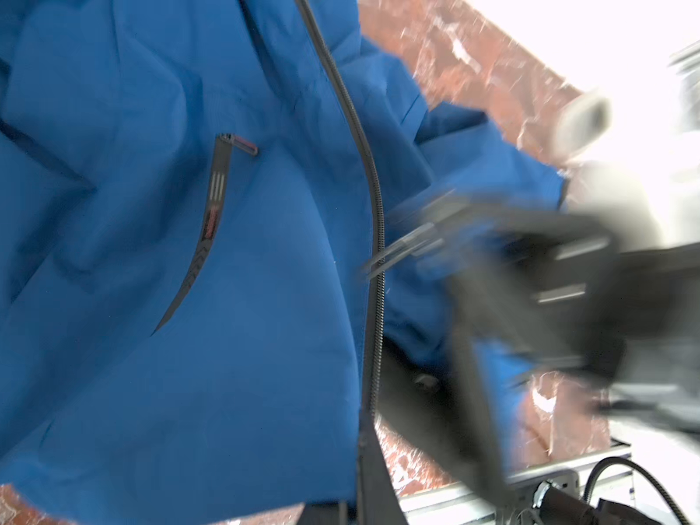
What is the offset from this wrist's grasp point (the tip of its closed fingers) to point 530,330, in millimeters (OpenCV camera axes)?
(73, -26, 23)

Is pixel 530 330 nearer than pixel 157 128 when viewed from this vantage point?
Yes

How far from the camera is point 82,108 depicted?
7.68 inches

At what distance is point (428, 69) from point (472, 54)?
123 millimetres

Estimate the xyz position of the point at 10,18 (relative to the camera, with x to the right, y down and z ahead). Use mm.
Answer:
(-232, -156, 198)

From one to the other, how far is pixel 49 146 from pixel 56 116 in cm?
1.9

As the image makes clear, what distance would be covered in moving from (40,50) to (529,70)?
0.72 m

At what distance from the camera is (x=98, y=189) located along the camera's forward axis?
0.20m

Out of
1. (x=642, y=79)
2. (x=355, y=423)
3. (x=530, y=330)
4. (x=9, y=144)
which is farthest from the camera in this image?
(x=9, y=144)

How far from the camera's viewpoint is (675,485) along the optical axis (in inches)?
21.62

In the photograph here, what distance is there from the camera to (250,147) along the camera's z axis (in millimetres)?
240

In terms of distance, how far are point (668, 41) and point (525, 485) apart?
82.7cm

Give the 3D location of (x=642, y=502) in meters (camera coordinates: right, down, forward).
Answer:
(0.575, 0.441, 0.592)

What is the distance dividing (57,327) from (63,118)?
0.13 meters

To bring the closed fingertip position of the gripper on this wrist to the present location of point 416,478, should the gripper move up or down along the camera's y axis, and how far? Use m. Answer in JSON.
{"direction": "down", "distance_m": 0.194}

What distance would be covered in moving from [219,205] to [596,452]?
74.9 cm

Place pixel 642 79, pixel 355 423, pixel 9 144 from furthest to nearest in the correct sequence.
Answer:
1. pixel 9 144
2. pixel 642 79
3. pixel 355 423

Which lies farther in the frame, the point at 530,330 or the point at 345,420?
the point at 530,330

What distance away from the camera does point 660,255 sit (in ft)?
0.38

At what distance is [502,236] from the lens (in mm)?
133

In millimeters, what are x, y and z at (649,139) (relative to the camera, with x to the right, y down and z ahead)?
(136, -52, 136)

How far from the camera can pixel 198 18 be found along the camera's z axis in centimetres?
23.1

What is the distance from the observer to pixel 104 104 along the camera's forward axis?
0.20 meters

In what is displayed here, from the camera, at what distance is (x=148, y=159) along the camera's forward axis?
20.2 cm

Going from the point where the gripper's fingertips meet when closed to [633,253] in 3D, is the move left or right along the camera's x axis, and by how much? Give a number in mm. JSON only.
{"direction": "right", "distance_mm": 118}

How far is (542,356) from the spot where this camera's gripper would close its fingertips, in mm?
80

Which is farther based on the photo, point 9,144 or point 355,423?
point 9,144
